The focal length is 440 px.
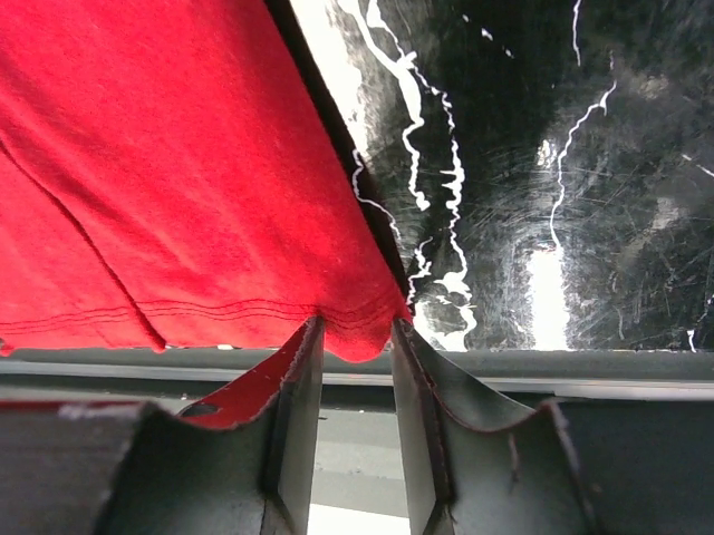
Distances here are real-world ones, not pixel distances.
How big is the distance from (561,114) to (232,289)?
0.382 feet

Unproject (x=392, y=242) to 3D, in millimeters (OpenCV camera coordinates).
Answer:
(9, -9, 135)

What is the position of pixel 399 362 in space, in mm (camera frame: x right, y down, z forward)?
(11, 25, 121)

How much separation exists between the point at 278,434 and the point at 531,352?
109 mm

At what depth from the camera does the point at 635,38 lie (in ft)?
0.28

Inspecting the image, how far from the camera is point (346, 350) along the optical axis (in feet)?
0.51

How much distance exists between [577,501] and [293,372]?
0.238 ft

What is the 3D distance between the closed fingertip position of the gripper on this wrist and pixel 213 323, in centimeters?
6.0

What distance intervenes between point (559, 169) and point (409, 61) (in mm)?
45

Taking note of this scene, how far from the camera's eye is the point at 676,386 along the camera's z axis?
0.14 metres

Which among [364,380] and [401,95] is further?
[364,380]

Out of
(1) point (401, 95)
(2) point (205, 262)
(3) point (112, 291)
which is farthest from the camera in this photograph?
(3) point (112, 291)

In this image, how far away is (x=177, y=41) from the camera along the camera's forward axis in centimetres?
10.2

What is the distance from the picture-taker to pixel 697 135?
0.307 ft

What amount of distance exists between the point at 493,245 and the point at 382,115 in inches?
1.93

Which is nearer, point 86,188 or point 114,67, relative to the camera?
point 114,67

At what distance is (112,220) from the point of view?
0.15m

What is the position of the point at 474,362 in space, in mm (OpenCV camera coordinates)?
(43, 34, 164)

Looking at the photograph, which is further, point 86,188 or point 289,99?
point 86,188

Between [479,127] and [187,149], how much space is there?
0.08 m

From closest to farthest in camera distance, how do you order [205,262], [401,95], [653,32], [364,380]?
[653,32] < [401,95] < [205,262] < [364,380]

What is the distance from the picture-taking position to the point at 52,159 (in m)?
0.14

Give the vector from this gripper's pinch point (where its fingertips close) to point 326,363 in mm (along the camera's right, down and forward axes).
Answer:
(-14, 21, 45)

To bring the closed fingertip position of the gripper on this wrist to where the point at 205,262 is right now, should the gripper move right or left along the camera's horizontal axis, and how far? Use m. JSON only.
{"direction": "left", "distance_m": 0.052}

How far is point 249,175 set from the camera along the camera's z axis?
0.396ft

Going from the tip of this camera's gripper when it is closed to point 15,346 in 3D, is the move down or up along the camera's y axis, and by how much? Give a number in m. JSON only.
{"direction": "down", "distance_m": 0.020}

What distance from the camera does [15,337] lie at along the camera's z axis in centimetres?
22.1
